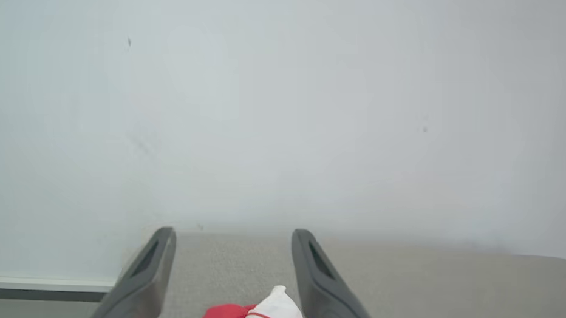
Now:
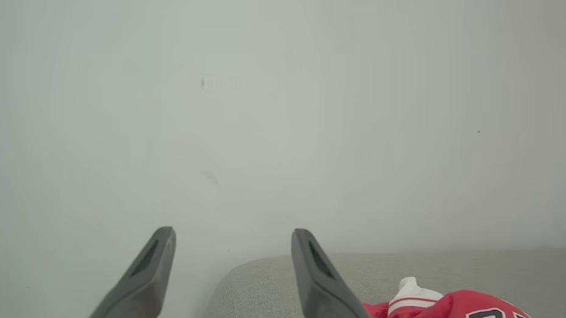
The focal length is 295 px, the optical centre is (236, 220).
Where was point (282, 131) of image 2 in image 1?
[220, 102]
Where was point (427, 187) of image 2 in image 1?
[367, 178]
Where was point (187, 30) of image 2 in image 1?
out of view
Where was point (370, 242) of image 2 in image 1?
[304, 221]
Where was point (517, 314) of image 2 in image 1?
out of view
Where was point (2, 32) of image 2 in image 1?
out of view
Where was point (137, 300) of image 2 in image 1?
on the gripper
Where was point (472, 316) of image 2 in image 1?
out of view
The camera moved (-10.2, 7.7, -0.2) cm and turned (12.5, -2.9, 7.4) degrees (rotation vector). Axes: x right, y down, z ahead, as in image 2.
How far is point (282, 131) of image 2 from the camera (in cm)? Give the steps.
Same point in image 1: (220, 102)
Lens distortion: small
Without the rotation = (220, 102) rotated by (-12.5, 2.9, -7.4) degrees = (225, 174)
Shift in x = 225 - 282 = -57 px
Pixels from centre = 225 - 236 = -11 px
Depth = (focal length * move right - pixels from centre * move ahead) / shift = (295 * (-10.2) - (-11) * (-0.2)) / (-57) = (-3009 - 2.2) / (-57) = -3011.2 / (-57) = 52.8 cm
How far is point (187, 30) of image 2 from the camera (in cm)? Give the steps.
Same point in image 1: out of view, so can't triangulate
Depth by eye: about 44.9 cm
